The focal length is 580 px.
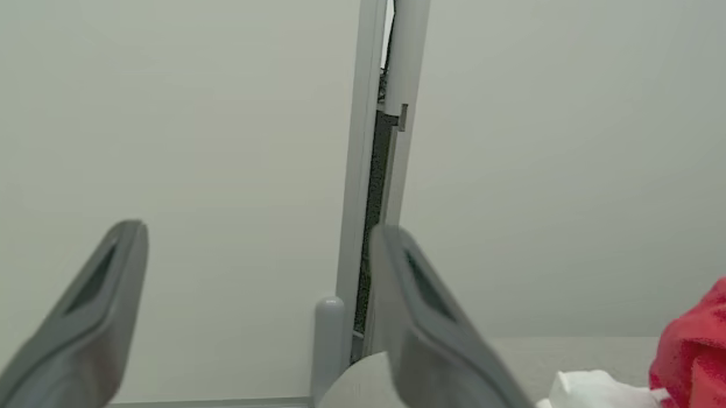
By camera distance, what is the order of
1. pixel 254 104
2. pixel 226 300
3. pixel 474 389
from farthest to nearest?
1. pixel 226 300
2. pixel 254 104
3. pixel 474 389

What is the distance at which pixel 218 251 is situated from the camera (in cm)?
70.2

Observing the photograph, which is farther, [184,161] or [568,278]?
[568,278]

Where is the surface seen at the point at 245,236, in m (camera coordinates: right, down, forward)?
(-0.149, 0.041, 0.705)

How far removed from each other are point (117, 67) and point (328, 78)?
0.238 meters

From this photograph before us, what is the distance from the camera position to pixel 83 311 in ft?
0.259

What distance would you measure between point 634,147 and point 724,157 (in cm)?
13.4

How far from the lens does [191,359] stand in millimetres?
747

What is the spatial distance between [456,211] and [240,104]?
0.308m

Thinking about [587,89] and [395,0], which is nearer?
[395,0]

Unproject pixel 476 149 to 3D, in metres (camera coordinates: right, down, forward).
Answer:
(0.135, -0.066, 0.736)

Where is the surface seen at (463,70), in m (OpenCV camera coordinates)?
(0.113, -0.155, 0.695)

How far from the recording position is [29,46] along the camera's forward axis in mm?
566

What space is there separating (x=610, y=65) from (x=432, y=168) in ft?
0.788

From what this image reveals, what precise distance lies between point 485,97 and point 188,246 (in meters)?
0.404

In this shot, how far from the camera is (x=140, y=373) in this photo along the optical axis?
28.64 inches

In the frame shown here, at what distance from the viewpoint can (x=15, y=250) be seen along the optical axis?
63.5cm

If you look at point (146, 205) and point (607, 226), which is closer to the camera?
point (146, 205)

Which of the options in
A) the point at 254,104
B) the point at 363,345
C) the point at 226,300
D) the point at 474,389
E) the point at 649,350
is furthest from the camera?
the point at 363,345

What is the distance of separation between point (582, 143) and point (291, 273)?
400 millimetres

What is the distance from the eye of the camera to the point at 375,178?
73.8 cm

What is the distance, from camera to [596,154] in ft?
2.548

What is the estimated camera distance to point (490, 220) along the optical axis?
0.778 meters
